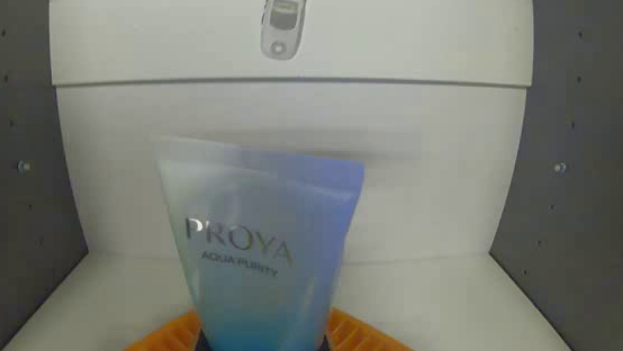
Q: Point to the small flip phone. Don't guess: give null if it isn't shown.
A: 283,23
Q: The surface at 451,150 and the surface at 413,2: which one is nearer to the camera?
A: The surface at 413,2.
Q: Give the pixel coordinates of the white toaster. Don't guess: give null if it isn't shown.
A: null
